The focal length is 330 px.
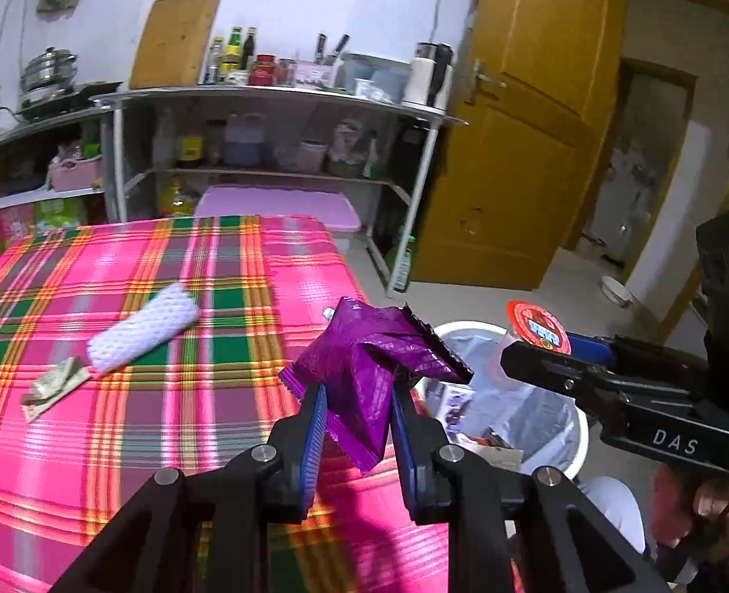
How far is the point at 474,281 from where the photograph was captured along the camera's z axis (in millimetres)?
1507

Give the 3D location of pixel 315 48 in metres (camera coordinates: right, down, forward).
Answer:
(-0.194, -1.023, 1.041)

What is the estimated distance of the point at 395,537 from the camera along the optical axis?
166mm

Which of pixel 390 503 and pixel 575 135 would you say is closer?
pixel 390 503

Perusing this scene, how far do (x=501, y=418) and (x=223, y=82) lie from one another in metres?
1.324

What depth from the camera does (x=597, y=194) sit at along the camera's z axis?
90.19 inches

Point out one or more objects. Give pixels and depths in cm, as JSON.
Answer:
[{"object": "yellow wooden door", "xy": [517, 121], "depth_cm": 107.2}, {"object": "bench", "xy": [176, 417], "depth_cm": 20.3}]

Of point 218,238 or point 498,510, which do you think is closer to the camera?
point 498,510

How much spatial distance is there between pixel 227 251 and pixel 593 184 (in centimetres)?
298.9

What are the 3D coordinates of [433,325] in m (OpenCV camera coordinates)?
(0.266, 0.109, 1.228)

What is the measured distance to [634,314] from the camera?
1.800 m

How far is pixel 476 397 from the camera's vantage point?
1.473 ft

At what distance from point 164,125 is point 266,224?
91.4cm

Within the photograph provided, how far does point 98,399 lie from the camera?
18.8cm

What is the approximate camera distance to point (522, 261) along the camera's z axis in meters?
1.513

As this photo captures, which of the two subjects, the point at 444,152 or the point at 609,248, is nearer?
the point at 444,152

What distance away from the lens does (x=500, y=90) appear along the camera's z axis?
0.981 m

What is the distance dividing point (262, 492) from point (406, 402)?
56 millimetres
